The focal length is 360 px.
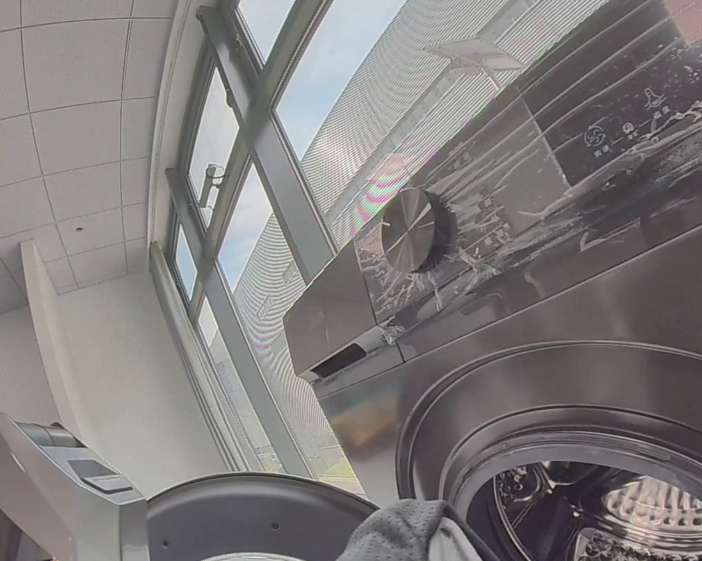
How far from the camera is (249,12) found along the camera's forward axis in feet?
5.615

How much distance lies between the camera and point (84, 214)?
112.48 inches

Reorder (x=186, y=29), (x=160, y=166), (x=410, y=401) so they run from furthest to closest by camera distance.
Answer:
(x=160, y=166), (x=186, y=29), (x=410, y=401)

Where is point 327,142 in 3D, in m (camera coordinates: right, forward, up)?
(-0.106, 1.466, 0.566)

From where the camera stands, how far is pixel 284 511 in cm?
33.2

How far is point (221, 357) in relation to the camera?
3406 millimetres

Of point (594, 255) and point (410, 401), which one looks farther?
point (410, 401)

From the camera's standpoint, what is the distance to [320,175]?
1.534m

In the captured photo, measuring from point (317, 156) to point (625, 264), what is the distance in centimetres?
149.9

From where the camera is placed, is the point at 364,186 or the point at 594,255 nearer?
the point at 594,255

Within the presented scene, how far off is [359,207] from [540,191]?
1221 mm

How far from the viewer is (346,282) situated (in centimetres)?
34.4

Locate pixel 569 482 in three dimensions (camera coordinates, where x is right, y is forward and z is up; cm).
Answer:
(37.0, 48.7, -34.5)

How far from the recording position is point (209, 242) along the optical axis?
2.746 m

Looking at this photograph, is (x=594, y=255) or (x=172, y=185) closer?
(x=594, y=255)

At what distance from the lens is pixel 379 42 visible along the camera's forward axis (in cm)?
114.6

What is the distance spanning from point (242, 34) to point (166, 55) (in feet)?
2.140

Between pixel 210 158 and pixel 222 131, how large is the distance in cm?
30.4

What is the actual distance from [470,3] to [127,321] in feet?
13.557

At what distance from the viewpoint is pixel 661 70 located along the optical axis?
0.380 ft

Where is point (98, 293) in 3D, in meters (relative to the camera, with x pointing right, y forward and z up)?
(-2.825, 3.681, -0.074)

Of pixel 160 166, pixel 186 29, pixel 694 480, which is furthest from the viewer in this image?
pixel 160 166

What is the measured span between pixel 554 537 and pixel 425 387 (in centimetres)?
39.1
